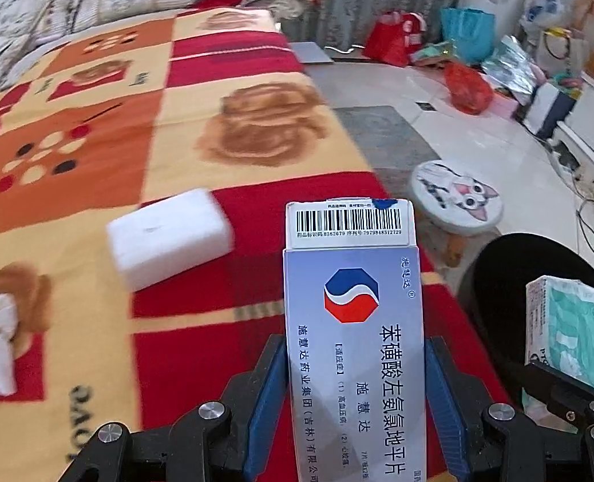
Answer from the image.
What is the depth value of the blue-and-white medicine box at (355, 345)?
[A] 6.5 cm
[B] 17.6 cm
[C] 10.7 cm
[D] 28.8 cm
C

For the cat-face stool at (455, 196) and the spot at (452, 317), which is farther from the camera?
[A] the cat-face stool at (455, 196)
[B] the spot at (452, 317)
A

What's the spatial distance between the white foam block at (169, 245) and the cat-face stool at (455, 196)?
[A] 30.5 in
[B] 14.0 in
A

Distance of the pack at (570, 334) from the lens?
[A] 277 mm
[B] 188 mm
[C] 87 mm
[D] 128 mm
D

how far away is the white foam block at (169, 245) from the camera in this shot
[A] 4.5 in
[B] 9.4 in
B

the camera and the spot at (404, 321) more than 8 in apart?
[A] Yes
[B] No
B

